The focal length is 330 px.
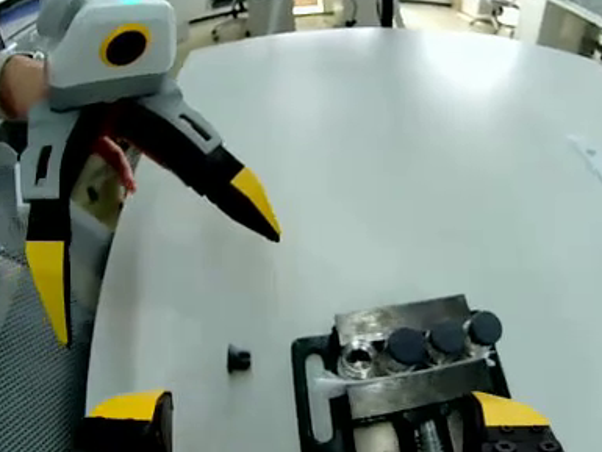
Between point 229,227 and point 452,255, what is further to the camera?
point 229,227

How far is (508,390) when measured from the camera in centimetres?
17.4

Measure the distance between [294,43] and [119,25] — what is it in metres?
0.541

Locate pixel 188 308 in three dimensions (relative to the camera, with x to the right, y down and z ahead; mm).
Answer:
(-86, 62, 237)

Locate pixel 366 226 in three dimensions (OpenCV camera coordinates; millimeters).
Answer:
(55, 0, 275)

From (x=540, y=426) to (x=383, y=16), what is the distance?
0.971m

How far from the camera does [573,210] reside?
27.0cm

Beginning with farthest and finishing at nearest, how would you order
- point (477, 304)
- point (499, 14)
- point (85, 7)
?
point (499, 14), point (477, 304), point (85, 7)

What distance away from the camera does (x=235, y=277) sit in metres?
0.252

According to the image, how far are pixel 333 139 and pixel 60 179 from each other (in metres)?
0.281

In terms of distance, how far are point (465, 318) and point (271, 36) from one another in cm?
67.5

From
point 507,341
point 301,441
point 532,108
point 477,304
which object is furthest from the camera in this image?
point 532,108

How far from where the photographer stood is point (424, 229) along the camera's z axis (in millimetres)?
268

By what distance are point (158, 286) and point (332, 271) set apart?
0.141 metres

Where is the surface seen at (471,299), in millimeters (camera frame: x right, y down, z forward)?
(128, 54, 222)

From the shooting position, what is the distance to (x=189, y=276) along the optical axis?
0.839ft

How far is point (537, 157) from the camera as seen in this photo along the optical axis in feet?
1.072

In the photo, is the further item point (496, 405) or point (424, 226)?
point (424, 226)

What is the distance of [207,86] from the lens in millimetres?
484

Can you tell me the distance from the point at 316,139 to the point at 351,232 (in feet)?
0.444

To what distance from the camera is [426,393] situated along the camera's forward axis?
5.72 inches

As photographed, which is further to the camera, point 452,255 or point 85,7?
point 452,255

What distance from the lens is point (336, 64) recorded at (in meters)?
0.498
